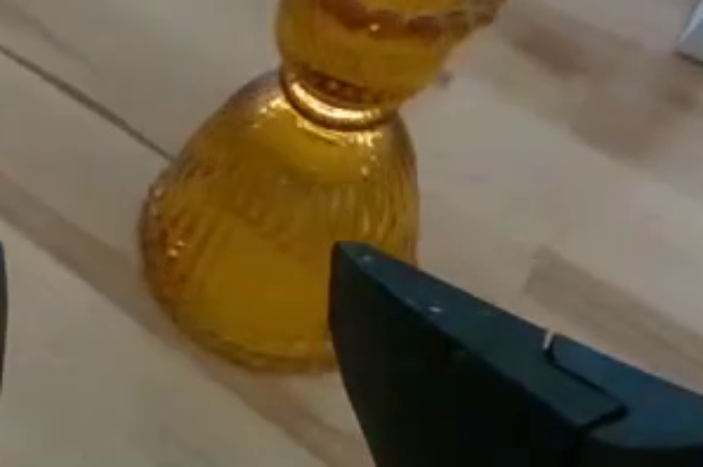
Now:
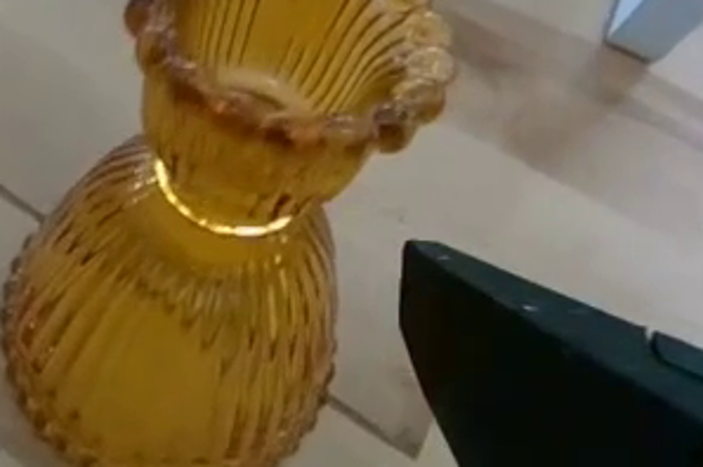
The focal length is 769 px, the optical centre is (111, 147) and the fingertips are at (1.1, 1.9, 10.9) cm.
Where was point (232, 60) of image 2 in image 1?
out of view
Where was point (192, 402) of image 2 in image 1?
[296, 286]
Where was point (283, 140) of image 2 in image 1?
[379, 25]
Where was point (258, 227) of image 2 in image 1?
[356, 112]
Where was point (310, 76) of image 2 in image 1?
[402, 2]
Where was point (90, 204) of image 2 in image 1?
[218, 131]
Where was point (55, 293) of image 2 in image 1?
[191, 195]
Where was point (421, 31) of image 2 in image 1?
out of view
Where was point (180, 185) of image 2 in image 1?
[299, 76]
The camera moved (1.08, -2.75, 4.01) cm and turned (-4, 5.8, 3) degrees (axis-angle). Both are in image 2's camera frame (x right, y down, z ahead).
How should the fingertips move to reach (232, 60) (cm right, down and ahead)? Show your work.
Same point in image 1: out of view, so can't triangulate
Depth by eye ~ 10.8 cm
Right of the camera = (x - centre x) * depth / focal length = (232 - 111) * 10.8 / 769 = 1.7 cm
Down from the camera = (y - centre y) * depth / focal length = (60 - 147) * 10.8 / 769 = -1.2 cm
Offset = (right, down, depth) - fingertips = (1.7, -1.2, 10.8) - (1.1, 1.9, 10.9) = (0.6, -3.1, -0.1) cm
Between the fingers? no
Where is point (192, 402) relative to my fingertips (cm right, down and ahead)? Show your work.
Same point in image 1: (296, 286)
Lens distortion: small
Without the rotation = (296, 286) rotated by (4, -5.8, -3) degrees = (219, 221)
Shift in y = 221 - 402 = -181 px
Pixels from centre = 221 - 147 = 74 px
Depth = (focal length * move down - pixels from centre * move ahead) / shift = (769 * (-2.75) - 74 * 4.01) / (-181) = (-2114.75 - 296.74) / (-181) = -2411.49 / (-181) = 13.3 cm
Right of the camera = (x - centre x) * depth / focal length = (192 - 111) * 13.3 / 769 = 1.4 cm
Down from the camera = (y - centre y) * depth / focal length = (402 - 147) * 13.3 / 769 = 4.4 cm
Offset = (right, down, depth) - fingertips = (1.4, 4.4, 13.3) - (1.1, 1.9, 10.9) = (0.3, 2.5, 2.4) cm
Between the fingers? no
